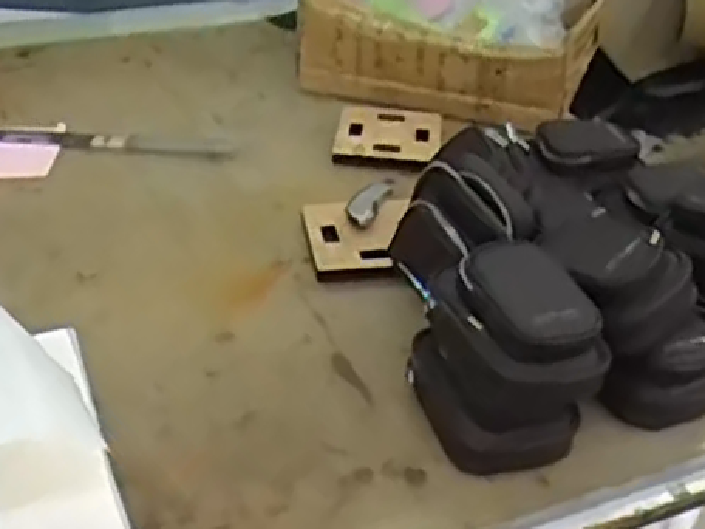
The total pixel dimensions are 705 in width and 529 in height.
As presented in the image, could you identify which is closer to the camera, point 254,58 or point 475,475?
point 475,475

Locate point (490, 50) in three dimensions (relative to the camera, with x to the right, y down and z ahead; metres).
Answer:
(0.203, -0.314, 1.433)

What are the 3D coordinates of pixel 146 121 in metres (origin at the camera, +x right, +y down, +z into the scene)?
(-0.310, -0.215, 1.475)

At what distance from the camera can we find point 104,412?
0.963 m

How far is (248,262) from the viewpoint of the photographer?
119.7 centimetres

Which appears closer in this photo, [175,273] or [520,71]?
[175,273]

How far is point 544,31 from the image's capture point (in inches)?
63.56

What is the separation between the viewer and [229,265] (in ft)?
3.915

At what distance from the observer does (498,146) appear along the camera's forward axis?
117.6cm

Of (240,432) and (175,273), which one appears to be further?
(175,273)

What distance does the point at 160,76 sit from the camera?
1607 millimetres

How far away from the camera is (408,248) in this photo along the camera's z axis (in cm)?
106.7

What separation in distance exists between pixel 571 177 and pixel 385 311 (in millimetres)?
377

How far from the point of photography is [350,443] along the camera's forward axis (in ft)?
3.100

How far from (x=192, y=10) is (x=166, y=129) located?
0.725 metres

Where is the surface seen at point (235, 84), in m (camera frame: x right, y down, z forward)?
(-0.186, -0.287, 1.565)

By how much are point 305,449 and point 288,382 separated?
9.9 centimetres

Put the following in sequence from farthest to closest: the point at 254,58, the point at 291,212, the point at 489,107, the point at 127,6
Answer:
the point at 127,6, the point at 254,58, the point at 489,107, the point at 291,212

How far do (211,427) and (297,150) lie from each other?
1.816 feet

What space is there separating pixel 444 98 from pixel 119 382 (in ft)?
2.374

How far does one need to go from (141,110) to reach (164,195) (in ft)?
0.833

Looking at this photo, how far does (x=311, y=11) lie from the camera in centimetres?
152.0

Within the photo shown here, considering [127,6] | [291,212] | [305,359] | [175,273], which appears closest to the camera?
[305,359]
